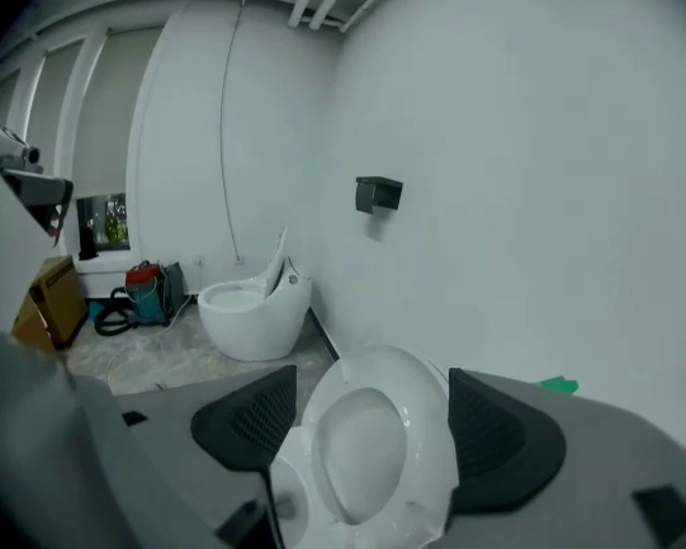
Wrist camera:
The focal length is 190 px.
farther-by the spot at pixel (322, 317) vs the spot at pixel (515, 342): 111.9 cm
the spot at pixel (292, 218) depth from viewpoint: 164.6 cm
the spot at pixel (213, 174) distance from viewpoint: 130.7 cm
